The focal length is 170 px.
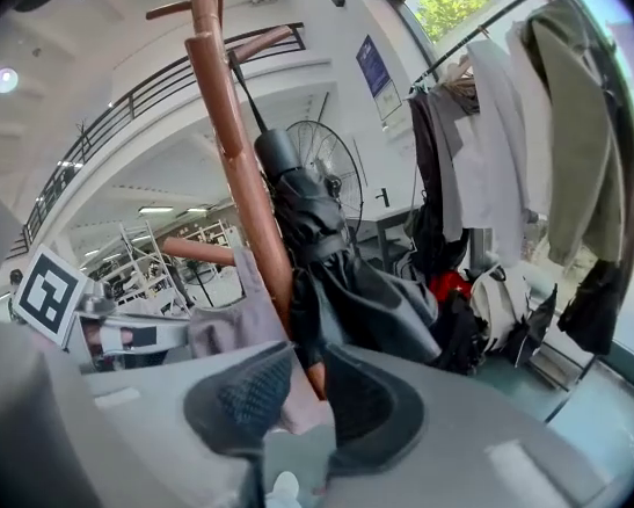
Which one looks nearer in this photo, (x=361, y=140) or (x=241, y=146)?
(x=241, y=146)

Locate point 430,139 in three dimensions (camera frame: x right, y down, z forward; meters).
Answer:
(0.495, -0.499, 0.617)

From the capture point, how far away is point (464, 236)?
0.78 metres

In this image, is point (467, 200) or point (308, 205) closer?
point (308, 205)

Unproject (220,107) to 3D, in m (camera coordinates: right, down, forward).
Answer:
(-0.085, -0.133, 0.119)

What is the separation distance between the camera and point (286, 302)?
0.534ft

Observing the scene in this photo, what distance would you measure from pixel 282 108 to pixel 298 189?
10.066ft

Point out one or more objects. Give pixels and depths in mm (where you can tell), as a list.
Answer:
- black folded umbrella [332, 263]: 154 mm
- rail [485, 31]
- cap [223, 316]

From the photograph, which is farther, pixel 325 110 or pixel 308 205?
pixel 325 110

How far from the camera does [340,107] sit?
1745 mm

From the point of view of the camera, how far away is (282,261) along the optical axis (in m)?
0.16

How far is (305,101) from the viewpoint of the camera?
222.9 cm

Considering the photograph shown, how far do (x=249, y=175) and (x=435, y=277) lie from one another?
3.849ft

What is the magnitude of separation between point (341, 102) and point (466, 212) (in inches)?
74.75

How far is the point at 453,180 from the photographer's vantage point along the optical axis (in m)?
0.60

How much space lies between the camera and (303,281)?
0.510 feet

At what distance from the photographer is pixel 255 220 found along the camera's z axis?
5.67 inches

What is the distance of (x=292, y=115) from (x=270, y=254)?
3.36 m
